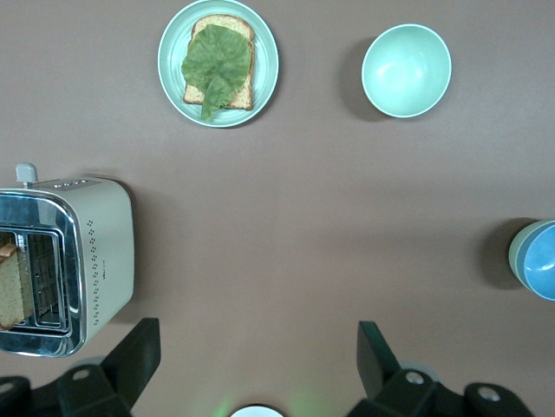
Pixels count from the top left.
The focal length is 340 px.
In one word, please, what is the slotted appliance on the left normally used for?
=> Toasting
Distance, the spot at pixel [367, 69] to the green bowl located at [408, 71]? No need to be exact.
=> About 3 in.
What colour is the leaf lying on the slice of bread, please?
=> The leaf is green.
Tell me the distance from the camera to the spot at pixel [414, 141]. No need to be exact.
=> About 23 in.
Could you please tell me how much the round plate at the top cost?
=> Sorry, the photo can't tell me.
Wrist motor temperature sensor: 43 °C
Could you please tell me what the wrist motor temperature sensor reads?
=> The wrist motor temperature sensor reads 43 °C.
